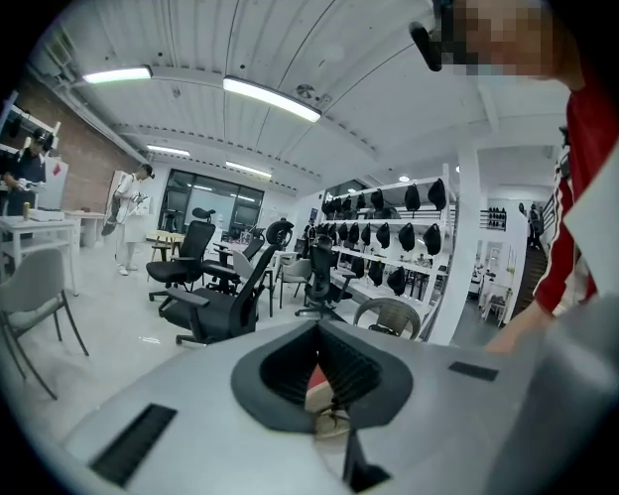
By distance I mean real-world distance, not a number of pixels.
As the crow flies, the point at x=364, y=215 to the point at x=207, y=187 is 4.78 meters.
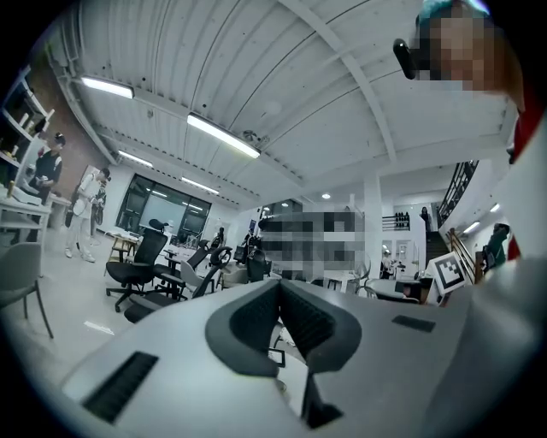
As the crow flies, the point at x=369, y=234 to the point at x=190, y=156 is 4.04 meters.
